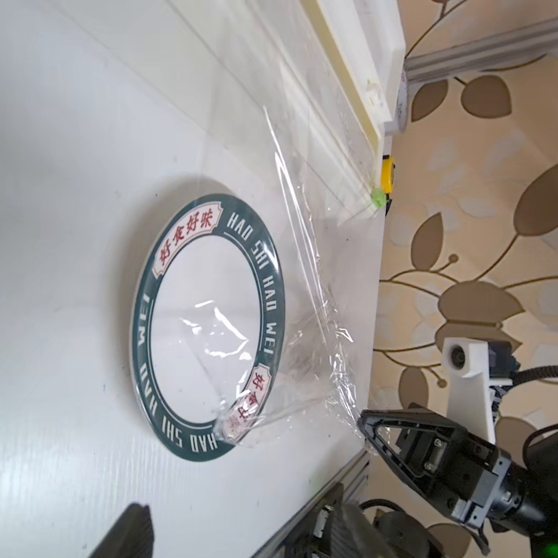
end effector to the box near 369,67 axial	0.30 meters.
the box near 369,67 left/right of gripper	Right.
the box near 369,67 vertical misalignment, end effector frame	Up 0.13 meters.
